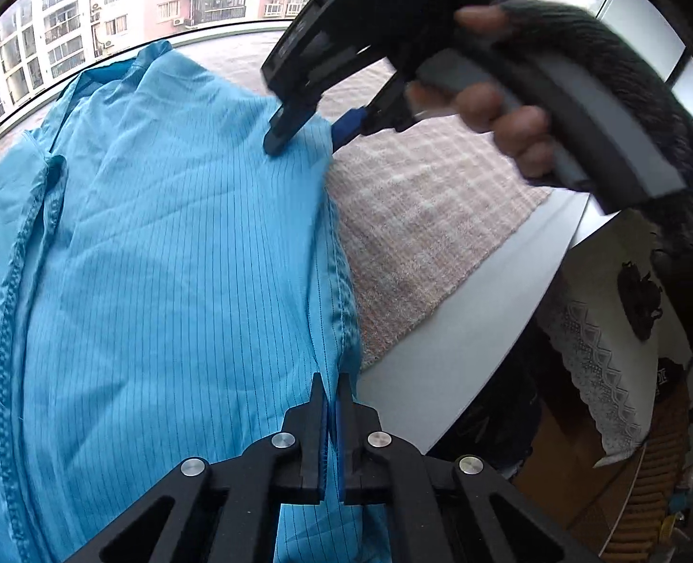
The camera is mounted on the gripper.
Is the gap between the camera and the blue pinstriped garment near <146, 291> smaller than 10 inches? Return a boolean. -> true
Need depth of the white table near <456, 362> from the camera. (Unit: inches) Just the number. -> 7.7
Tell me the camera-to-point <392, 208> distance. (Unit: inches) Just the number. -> 9.5
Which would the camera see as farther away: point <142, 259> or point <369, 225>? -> point <369, 225>
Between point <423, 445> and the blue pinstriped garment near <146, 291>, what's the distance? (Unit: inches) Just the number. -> 7.8
